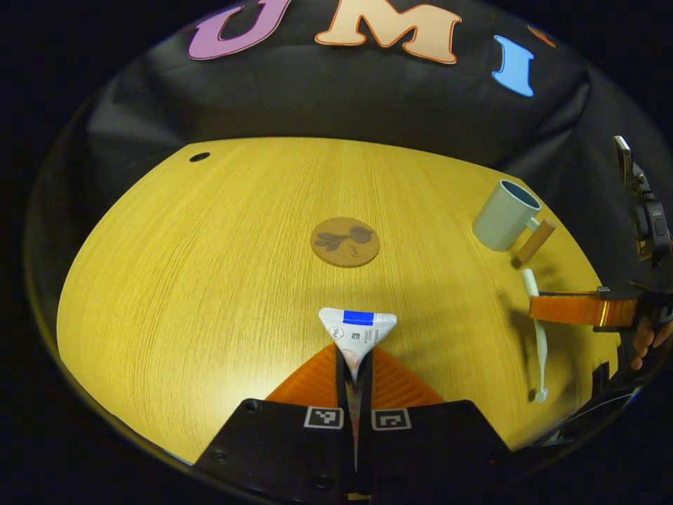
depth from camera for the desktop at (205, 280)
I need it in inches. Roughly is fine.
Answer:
8 inches
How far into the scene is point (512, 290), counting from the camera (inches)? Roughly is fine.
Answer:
9 inches
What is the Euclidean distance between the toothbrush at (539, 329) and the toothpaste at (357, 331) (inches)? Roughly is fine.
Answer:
7 inches
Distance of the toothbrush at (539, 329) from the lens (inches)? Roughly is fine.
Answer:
6 inches
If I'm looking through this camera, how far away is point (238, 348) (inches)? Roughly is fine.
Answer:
7 inches
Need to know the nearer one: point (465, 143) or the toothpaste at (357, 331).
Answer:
The toothpaste at (357, 331)
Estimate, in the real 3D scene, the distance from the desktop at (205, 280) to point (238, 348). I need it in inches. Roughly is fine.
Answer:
4 inches
